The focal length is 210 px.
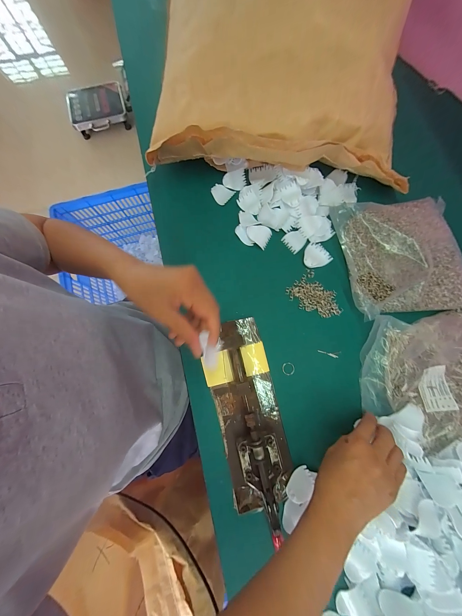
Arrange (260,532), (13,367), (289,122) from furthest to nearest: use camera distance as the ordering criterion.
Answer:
(289,122) → (260,532) → (13,367)

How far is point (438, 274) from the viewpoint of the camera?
14.15 inches

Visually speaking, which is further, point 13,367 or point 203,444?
point 203,444

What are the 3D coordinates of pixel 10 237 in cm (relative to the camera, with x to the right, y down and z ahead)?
(-26.9, -8.6, 25.2)

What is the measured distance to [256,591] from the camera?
0.210 metres

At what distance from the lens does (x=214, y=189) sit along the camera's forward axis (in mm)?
418

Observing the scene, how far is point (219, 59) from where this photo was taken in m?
0.324

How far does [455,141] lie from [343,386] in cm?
67.8

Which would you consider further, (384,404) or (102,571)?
(102,571)

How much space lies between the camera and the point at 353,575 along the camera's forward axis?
28.4 cm

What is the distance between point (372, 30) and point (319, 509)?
0.683 metres

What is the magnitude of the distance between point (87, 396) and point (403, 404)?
17.42 inches

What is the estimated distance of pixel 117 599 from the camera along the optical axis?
0.502 m

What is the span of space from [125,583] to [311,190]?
3.385ft

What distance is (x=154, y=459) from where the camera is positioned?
0.422 m

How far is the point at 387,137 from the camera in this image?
1.325 feet

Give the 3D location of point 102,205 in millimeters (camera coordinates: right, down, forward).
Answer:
(-508, -406, 815)

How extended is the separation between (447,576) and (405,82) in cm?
92.9

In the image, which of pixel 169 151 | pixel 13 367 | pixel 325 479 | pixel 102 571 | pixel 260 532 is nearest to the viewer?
pixel 13 367

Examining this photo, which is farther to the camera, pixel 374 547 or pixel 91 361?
pixel 374 547

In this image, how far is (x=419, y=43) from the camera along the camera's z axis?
2.293 feet

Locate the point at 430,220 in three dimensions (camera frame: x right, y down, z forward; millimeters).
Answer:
(358, -157, 371)
